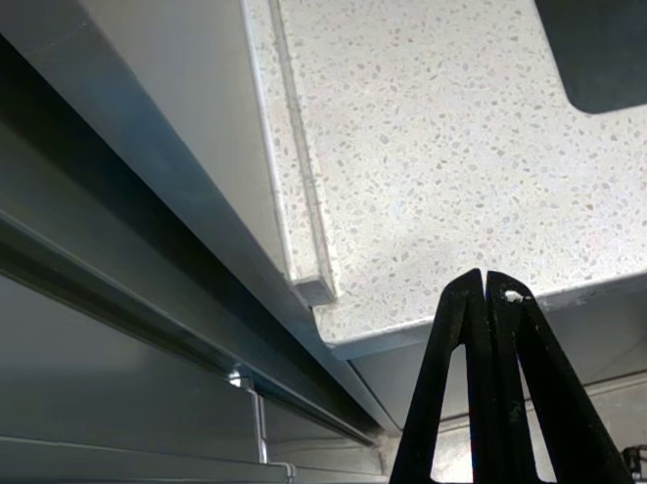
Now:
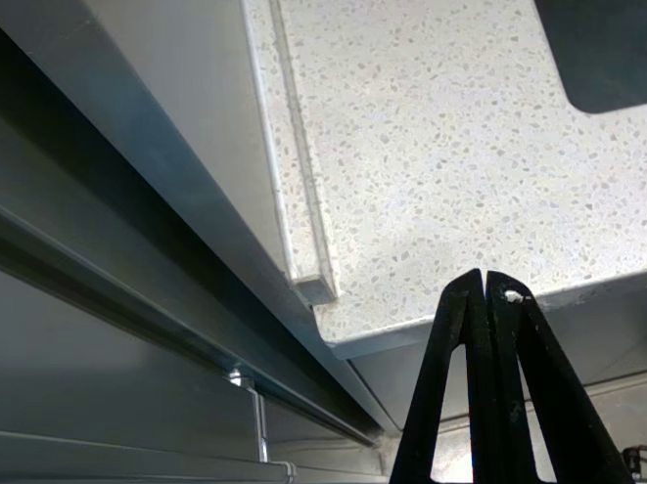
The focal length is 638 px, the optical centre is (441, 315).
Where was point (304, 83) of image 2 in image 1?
[304, 83]
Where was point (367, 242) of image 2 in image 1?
[367, 242]
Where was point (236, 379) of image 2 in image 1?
[235, 380]
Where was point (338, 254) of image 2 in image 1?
[337, 255]
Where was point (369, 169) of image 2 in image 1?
[369, 170]
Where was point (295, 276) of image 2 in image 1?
[294, 277]
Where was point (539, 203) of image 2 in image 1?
[539, 204]
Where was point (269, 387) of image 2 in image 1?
[269, 388]
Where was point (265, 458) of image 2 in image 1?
[265, 459]
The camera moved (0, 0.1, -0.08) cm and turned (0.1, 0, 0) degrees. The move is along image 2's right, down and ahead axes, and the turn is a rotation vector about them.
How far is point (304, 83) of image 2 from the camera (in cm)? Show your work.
In image 1: (304, 83)
Lens distortion: small
With the camera's turn undone = (304, 83) rotated by (-0.1, 0, 0) degrees = (304, 84)
Disparity in y = 84 - 83 = 1 px, too small to triangulate
Depth ~ 37.8 cm
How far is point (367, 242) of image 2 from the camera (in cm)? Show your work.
In image 1: (367, 242)
Lens distortion: small
With the camera's turn undone = (367, 242) rotated by (-0.1, 0, 0) degrees = (367, 243)
Disparity in y = 243 - 242 = 1 px, too small to triangulate
Depth ~ 35.2 cm
